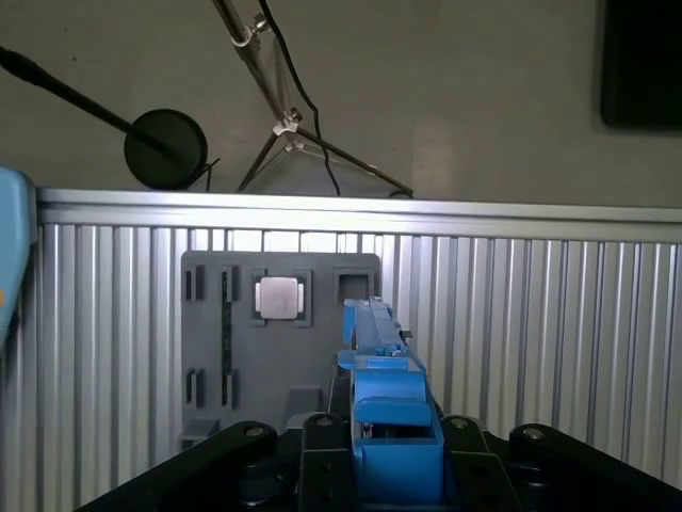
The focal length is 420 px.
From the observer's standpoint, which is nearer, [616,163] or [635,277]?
[635,277]

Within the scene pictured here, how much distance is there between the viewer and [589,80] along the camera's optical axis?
1.278 meters

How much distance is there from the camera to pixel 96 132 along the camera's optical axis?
1256mm

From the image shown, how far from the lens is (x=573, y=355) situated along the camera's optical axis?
0.451 m

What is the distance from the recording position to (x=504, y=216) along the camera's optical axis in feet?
1.459

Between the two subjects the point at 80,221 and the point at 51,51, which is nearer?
the point at 80,221

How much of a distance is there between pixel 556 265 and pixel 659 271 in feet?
0.371

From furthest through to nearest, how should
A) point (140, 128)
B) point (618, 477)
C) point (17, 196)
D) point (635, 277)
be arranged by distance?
point (140, 128)
point (635, 277)
point (17, 196)
point (618, 477)

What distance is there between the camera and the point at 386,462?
102 millimetres

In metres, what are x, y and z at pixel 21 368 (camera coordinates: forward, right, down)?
(0.431, -0.329, 0.110)

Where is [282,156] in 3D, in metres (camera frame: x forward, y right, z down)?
(1.246, -0.170, -0.311)

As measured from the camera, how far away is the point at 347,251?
0.442 metres

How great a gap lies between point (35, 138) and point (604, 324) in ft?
4.955

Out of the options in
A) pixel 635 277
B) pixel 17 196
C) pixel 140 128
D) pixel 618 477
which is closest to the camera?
pixel 618 477

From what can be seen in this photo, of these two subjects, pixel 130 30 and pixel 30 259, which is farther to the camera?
pixel 130 30

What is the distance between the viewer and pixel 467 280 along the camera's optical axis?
0.450 metres

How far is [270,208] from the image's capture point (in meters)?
0.438

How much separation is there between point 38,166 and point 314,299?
1243 mm

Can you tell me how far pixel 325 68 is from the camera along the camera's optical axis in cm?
127.0

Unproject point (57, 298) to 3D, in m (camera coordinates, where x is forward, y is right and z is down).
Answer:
(0.435, -0.295, 0.038)

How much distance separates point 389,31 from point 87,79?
0.926m

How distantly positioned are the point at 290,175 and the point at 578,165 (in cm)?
87.0

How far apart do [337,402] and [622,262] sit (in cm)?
44.2
